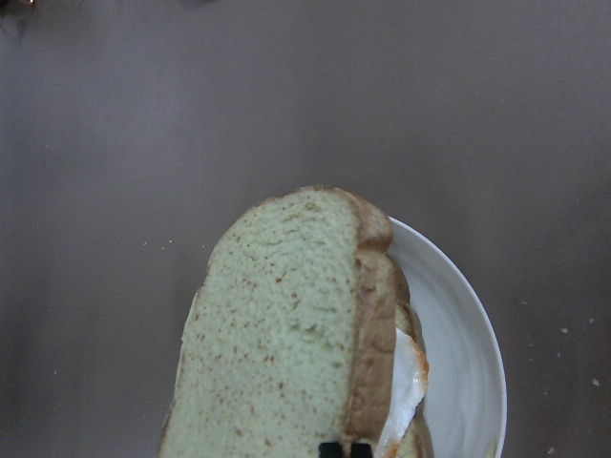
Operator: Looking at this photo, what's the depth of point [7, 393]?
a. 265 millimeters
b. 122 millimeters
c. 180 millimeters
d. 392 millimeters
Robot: d
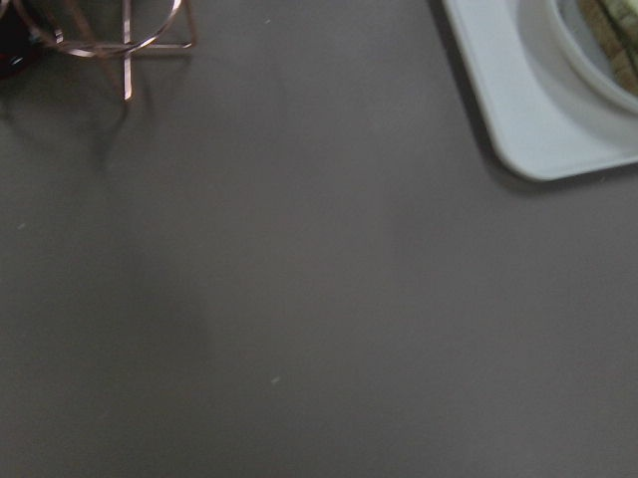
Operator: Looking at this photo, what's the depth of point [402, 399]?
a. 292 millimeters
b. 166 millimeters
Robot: a
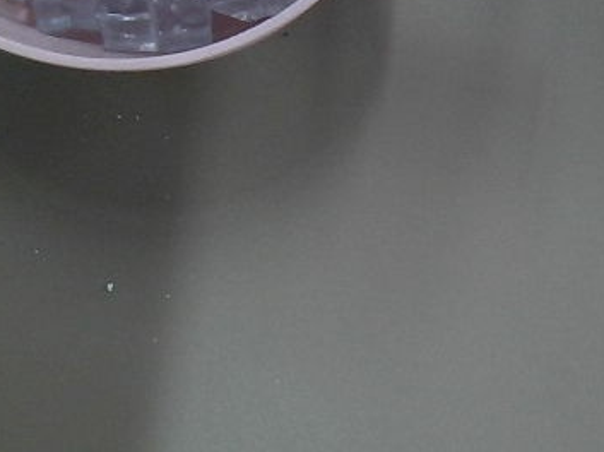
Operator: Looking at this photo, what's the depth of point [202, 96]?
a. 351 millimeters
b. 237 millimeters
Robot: a
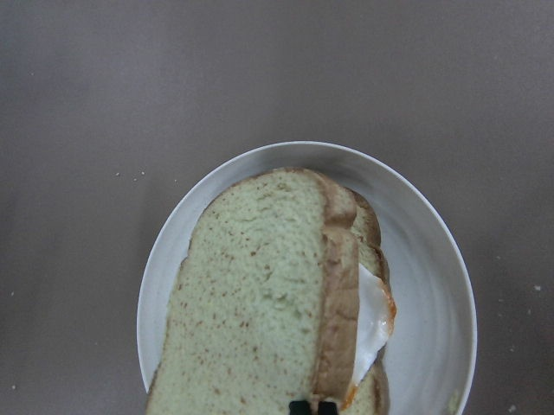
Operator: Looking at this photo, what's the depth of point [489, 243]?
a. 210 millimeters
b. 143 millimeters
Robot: a
